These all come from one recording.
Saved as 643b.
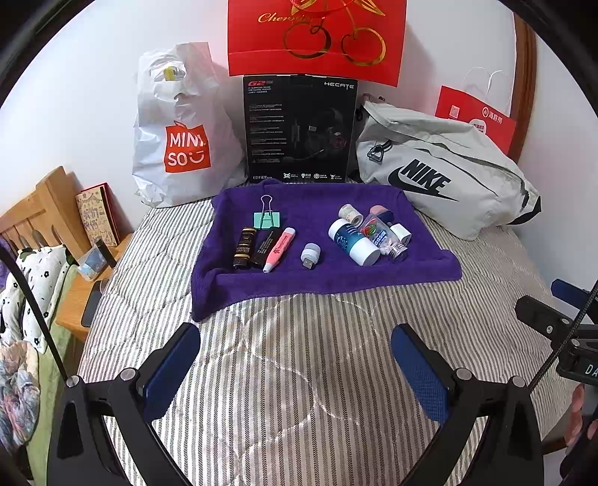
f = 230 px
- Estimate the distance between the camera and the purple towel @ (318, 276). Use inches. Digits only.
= 10.3
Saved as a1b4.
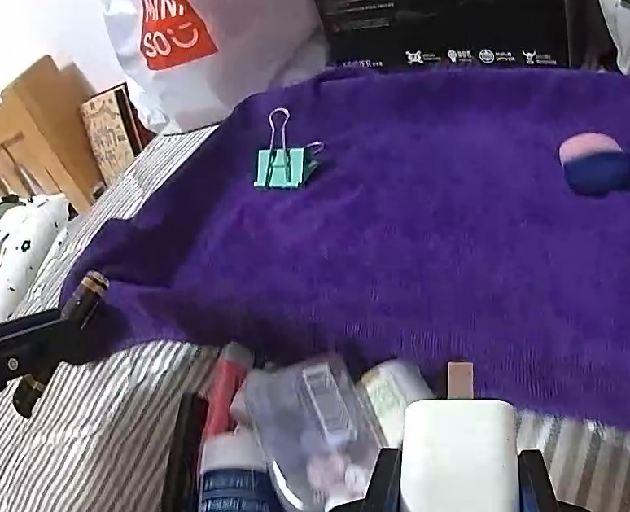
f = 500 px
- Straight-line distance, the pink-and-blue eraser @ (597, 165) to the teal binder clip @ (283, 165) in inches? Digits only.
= 7.8
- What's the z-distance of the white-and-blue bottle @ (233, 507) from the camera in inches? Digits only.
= 6.2
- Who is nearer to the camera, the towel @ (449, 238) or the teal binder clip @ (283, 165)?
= towel
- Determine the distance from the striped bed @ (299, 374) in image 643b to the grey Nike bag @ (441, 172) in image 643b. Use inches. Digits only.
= 15.6
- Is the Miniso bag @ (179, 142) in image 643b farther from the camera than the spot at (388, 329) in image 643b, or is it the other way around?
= Miniso bag @ (179, 142) in image 643b
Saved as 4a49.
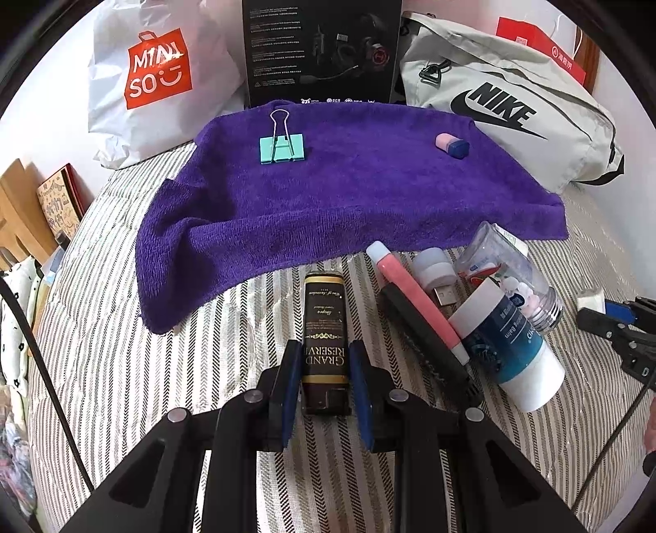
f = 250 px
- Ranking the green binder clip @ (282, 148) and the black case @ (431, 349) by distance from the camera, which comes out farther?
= green binder clip
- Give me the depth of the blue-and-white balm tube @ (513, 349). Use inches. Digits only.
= 3.7
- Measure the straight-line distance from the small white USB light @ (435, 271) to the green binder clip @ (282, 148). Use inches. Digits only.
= 6.9
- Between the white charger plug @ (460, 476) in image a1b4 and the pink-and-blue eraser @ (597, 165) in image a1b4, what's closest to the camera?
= white charger plug
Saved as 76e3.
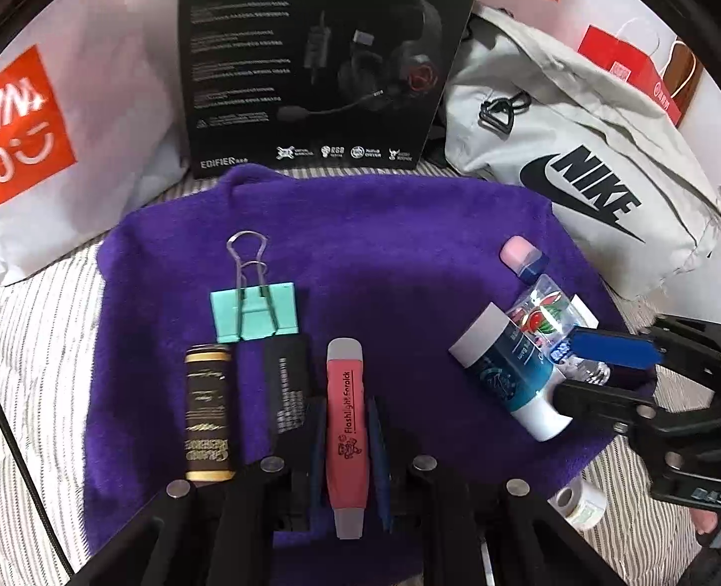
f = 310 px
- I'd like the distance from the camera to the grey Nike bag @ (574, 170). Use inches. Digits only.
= 8.3
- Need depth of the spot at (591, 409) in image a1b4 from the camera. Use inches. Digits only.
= 5.8
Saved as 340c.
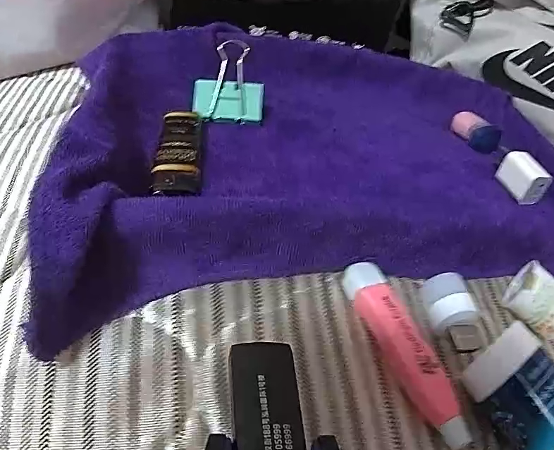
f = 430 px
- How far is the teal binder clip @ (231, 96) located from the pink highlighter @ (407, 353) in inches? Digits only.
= 7.3
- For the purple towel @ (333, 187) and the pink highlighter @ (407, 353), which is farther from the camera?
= purple towel
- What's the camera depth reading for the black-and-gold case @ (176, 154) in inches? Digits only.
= 8.4
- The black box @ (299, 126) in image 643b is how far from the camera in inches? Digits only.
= 15.0
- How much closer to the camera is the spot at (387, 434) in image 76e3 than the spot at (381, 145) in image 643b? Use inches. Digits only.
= 12.3
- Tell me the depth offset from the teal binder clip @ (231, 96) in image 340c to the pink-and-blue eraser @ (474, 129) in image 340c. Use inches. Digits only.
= 1.8
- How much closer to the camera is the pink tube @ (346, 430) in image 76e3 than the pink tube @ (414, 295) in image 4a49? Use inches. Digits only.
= 1.1
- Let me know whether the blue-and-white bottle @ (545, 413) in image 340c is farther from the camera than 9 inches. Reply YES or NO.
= NO.
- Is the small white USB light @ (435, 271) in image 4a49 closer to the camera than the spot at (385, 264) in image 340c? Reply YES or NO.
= YES.
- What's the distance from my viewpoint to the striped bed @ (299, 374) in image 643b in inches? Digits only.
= 8.5
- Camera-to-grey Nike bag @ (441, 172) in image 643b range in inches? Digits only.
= 13.1
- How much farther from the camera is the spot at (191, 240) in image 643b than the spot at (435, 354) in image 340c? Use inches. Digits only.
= 7.1
